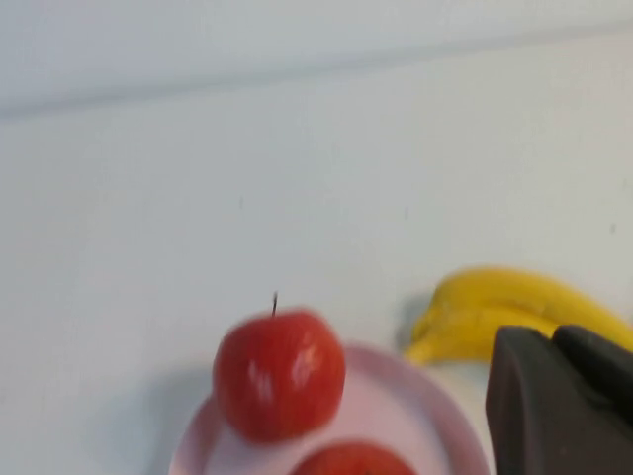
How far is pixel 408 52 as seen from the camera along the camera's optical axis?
761mm

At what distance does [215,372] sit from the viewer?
0.35m

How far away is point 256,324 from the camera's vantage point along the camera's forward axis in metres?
0.35

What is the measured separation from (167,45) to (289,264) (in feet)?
1.10

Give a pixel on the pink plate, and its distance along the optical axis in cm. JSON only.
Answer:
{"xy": [435, 417], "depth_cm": 38.8}

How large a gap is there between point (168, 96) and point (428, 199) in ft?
1.15

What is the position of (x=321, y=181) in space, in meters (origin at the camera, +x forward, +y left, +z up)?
(0.583, -0.009, 0.068)

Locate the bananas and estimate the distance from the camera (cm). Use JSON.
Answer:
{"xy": [504, 302], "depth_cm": 42.1}

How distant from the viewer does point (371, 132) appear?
2.111ft

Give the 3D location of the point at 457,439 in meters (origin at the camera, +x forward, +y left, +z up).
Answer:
(0.374, -0.089, -0.117)

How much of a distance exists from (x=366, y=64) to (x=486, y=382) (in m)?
0.47

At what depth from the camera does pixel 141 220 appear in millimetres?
552

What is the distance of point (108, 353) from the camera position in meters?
0.44

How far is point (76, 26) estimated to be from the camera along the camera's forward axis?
25.49 inches

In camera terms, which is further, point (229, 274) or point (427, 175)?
point (427, 175)

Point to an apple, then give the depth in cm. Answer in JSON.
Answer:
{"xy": [279, 374], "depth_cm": 32.3}

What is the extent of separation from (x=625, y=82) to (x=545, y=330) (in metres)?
0.44

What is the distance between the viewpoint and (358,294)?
476 mm

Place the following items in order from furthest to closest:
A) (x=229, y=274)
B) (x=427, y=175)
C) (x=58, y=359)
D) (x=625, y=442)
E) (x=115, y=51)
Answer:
(x=115, y=51) → (x=427, y=175) → (x=229, y=274) → (x=58, y=359) → (x=625, y=442)

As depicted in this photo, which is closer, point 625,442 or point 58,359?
point 625,442
